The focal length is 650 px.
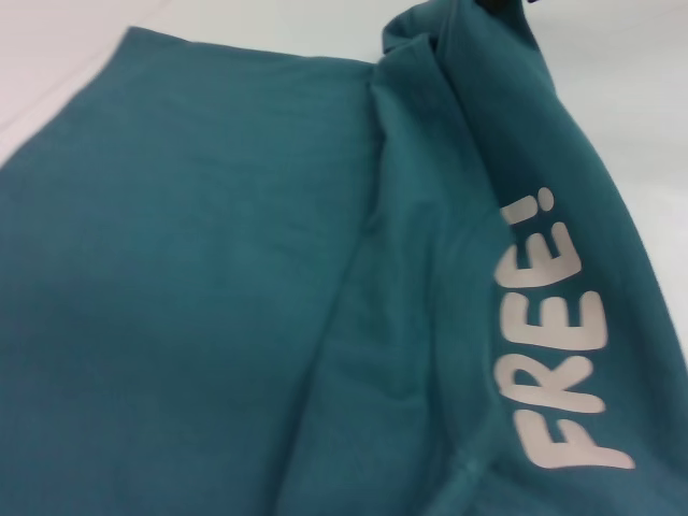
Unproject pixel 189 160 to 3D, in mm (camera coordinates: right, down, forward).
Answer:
(-100, -69, 446)

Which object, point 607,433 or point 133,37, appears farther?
point 133,37

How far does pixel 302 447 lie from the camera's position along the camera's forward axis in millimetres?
285

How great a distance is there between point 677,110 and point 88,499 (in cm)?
49.5

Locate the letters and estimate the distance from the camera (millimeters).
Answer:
(554, 344), 335 millimeters

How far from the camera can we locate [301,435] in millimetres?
289

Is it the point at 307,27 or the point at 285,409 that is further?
the point at 307,27

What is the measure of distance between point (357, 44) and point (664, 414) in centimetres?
40.7

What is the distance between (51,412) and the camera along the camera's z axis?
299mm

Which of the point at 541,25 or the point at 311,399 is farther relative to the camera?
the point at 541,25

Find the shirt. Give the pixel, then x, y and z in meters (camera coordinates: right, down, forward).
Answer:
(216, 270), at (-0.068, 0.005, 0.369)

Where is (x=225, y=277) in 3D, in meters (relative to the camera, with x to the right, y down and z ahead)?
(-0.062, 0.009, 0.365)

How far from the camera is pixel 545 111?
38.4 centimetres

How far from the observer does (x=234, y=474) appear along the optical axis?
10.96 inches

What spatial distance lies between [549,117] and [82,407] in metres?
0.294

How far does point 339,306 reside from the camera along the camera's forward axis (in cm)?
34.8

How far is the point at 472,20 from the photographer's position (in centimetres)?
41.4

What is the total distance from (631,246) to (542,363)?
0.291 ft

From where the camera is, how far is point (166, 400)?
1.000 ft
